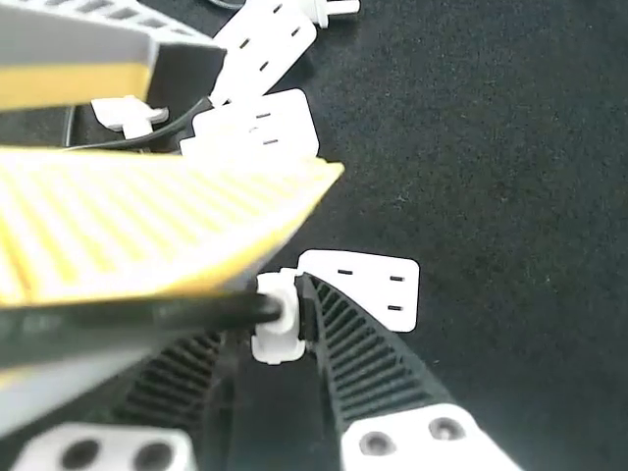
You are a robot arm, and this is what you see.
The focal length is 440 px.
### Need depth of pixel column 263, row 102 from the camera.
0.19 metres.

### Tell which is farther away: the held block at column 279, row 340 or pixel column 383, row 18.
Pixel column 383, row 18.

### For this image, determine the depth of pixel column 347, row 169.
0.20 metres.

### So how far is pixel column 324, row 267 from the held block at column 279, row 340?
0.06 metres.

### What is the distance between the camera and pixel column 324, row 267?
0.18 metres.

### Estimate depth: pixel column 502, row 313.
0.20 metres.

